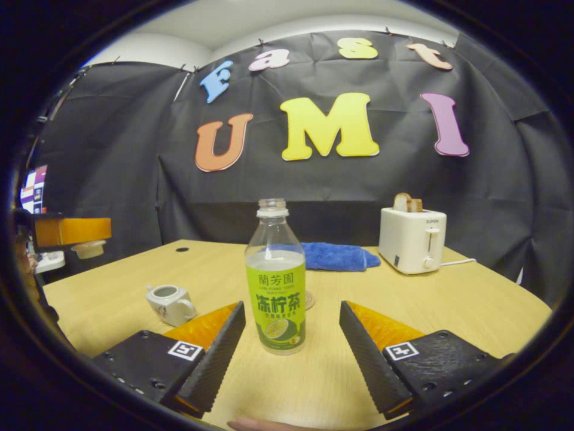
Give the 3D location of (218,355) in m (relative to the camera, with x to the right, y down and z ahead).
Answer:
(-0.038, 0.085, 0.072)

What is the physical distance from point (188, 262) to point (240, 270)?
210 mm

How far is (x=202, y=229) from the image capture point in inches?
35.86

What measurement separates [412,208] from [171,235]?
3.789 feet

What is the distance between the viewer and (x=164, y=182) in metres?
0.956

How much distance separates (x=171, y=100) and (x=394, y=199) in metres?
1.531

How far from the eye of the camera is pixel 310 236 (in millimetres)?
707

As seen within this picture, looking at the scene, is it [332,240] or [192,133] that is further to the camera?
[192,133]

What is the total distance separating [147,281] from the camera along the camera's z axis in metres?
0.392

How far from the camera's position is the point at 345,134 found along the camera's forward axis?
62.0 centimetres

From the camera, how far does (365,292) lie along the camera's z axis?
335mm

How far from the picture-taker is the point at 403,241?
1.270ft

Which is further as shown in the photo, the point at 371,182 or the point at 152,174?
the point at 152,174

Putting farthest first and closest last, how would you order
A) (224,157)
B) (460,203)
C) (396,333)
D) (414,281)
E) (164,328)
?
(224,157) > (460,203) > (414,281) > (164,328) > (396,333)

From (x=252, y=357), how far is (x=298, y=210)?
1.902 feet

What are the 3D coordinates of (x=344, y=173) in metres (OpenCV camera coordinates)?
(0.196, -0.164, 0.635)

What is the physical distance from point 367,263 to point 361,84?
2.530 ft

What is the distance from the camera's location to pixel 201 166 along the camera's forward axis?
2.912 feet

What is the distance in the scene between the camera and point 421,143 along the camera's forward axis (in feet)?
1.622

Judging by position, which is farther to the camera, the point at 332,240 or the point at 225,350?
the point at 332,240

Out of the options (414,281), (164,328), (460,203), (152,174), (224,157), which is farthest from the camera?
(152,174)

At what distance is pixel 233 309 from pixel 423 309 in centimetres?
30.8

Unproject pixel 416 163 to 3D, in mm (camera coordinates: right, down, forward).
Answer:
(430, -203, 518)
